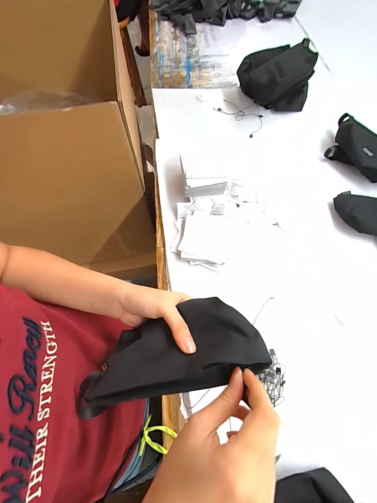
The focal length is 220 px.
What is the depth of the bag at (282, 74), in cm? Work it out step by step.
Edge pixels: (236, 71), (314, 71)
Real span ≈ 23.0 cm
Apparent span = 314 − 236 = 78 px
Distance from the camera = focal length × real span / apparent span = 220 × 23.0 / 78 = 64.9 cm
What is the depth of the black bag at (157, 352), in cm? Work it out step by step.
Edge pixels: (78, 398), (269, 351)
Real span ≈ 21.7 cm
Apparent span = √((269 − 78)² + (398 − 351)²) = 197 px
Distance from the camera = focal length × real span / apparent span = 220 × 21.7 / 197 = 24.2 cm
